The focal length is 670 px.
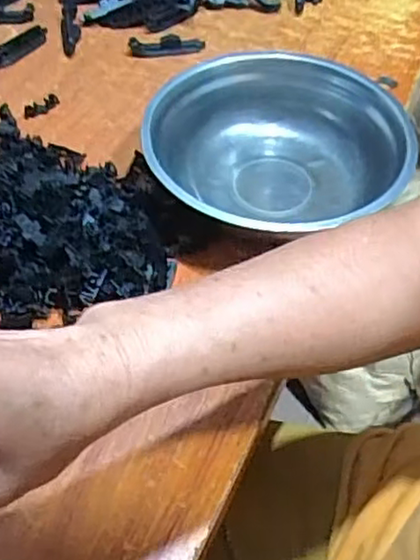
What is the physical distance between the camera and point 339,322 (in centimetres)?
32.1

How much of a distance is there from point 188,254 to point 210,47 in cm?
29.3

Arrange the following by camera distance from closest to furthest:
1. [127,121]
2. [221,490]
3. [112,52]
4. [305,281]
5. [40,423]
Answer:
[40,423] → [305,281] → [221,490] → [127,121] → [112,52]

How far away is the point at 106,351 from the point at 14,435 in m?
0.051

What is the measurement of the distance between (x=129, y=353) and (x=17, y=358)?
0.047m

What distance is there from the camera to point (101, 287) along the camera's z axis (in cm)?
46.3

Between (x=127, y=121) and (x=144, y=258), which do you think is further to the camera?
(x=127, y=121)

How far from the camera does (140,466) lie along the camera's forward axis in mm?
403

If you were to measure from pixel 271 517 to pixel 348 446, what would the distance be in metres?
0.079

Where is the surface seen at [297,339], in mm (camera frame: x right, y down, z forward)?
(41, 28, 316)

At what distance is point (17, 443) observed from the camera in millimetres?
243

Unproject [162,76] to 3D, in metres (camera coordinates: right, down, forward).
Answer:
(-0.047, -0.202, 0.658)

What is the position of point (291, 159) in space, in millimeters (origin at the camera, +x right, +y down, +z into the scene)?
(70, -105, 577)

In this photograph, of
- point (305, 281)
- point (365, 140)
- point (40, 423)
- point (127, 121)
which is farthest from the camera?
point (127, 121)

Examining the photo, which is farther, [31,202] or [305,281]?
[31,202]

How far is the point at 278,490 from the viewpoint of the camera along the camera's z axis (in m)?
0.485

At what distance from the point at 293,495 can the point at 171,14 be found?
1.638 feet

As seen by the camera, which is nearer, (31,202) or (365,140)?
(31,202)

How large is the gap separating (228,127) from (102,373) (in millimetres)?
357

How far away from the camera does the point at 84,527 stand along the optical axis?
379 mm

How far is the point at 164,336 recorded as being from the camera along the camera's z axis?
28.6cm

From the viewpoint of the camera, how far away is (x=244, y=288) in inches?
12.20

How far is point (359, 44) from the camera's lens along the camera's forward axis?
70.0 centimetres
